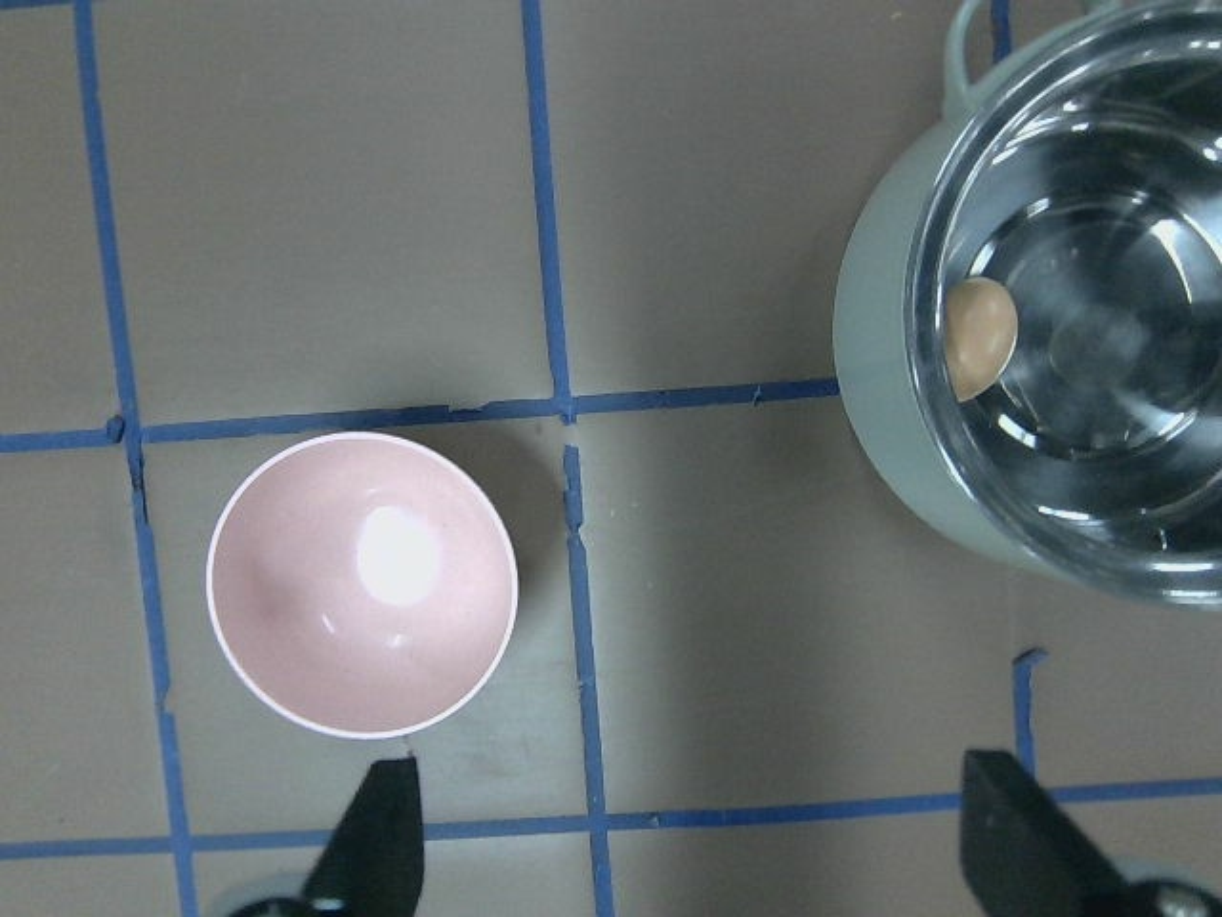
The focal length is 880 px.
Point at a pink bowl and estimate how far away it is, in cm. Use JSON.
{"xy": [363, 574], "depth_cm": 49.2}
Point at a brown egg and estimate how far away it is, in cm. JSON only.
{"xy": [982, 316], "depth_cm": 42.4}
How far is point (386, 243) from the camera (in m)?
0.491
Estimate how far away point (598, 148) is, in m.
0.480
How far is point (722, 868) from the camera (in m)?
0.521
